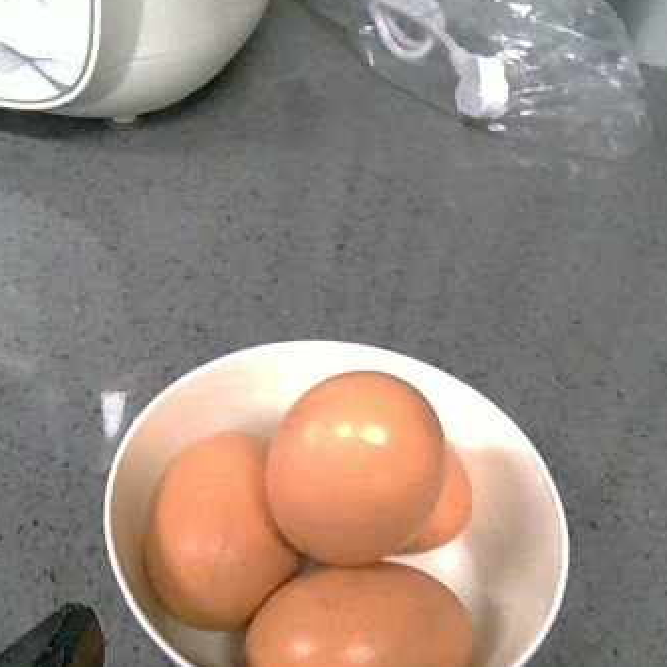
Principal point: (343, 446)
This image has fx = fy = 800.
### What is the camera-relative position of the smooth orange-brown egg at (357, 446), in cm, with the axes x right, y up, z backward?
(0.3, 0.0, -17.6)

